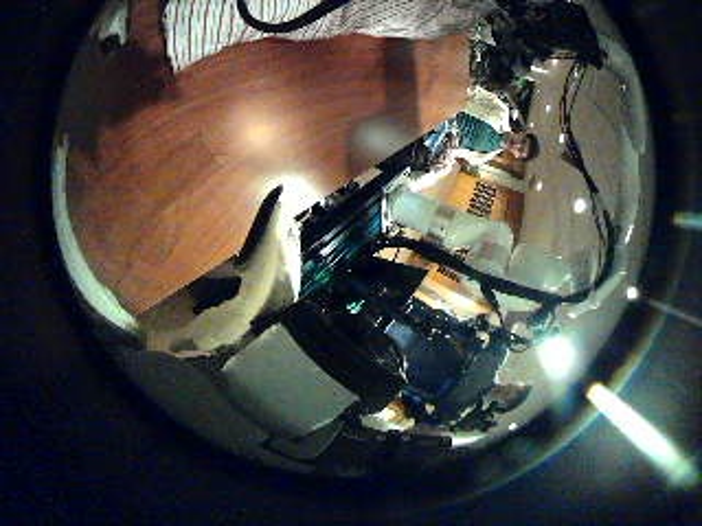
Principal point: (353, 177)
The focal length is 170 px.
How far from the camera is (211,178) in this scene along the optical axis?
0.318 ft

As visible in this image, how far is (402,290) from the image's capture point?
1.115 ft

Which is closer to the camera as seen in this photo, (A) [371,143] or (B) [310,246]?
(A) [371,143]

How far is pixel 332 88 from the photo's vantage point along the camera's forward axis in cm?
14.9

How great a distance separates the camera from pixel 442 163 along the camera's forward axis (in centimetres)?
80.2

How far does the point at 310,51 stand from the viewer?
0.119 m

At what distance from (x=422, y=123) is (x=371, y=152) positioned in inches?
6.60

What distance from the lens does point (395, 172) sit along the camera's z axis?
42.8cm

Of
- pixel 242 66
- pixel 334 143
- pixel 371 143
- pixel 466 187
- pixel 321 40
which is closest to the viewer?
pixel 242 66

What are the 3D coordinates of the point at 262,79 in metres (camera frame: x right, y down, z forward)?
(-0.068, -0.072, 0.102)

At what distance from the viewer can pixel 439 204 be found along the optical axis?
376mm

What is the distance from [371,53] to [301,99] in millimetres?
110

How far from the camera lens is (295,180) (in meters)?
0.153

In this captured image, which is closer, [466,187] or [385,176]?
[385,176]

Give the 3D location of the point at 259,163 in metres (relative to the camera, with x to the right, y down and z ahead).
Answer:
(-0.075, -0.011, 0.123)

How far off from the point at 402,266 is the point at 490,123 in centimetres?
105.6

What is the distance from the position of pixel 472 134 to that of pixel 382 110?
3.633ft

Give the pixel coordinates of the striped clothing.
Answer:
(330, 23)
